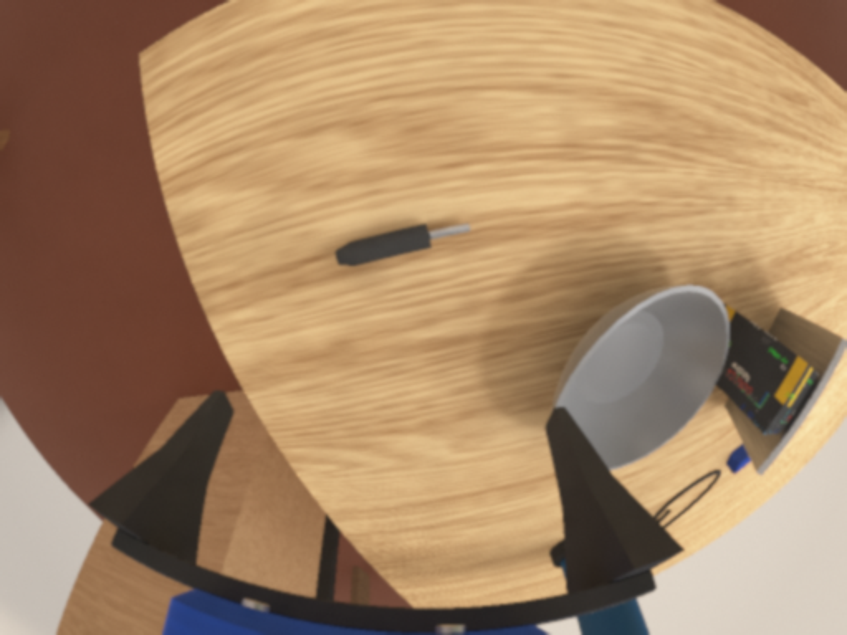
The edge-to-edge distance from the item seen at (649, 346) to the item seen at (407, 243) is 0.072 m.
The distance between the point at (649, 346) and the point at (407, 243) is 0.163 m.
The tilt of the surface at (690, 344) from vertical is 40°.
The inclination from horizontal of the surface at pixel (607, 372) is 0°.
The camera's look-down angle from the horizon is 63°.
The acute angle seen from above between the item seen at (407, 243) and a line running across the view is 12°.
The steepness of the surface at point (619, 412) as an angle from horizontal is 40°.
